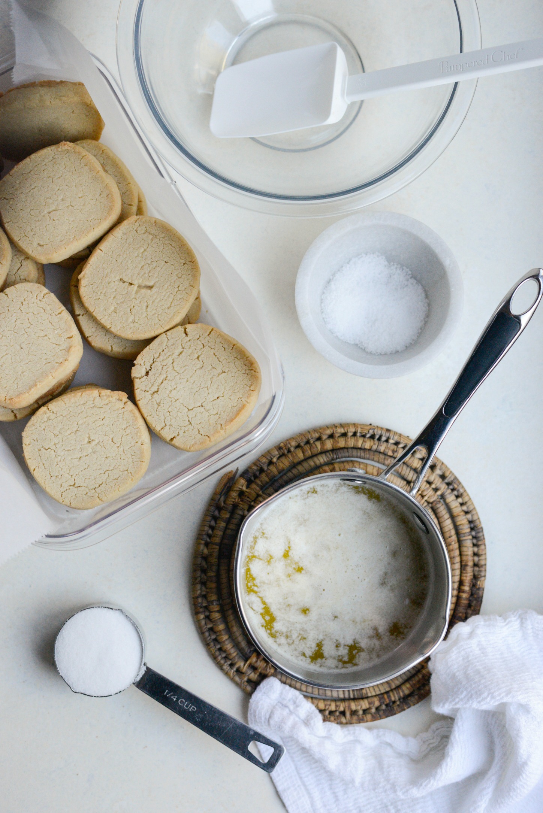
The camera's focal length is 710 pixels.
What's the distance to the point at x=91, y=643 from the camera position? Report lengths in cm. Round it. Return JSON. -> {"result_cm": 43}
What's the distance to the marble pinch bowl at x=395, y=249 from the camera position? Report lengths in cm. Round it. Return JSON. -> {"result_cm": 43}
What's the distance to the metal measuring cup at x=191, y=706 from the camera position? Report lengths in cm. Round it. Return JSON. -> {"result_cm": 43}
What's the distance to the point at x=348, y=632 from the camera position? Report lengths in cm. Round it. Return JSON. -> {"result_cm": 43}
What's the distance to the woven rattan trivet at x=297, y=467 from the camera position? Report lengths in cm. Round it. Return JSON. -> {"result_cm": 44}
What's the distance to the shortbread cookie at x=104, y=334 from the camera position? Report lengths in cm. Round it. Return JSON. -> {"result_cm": 41}
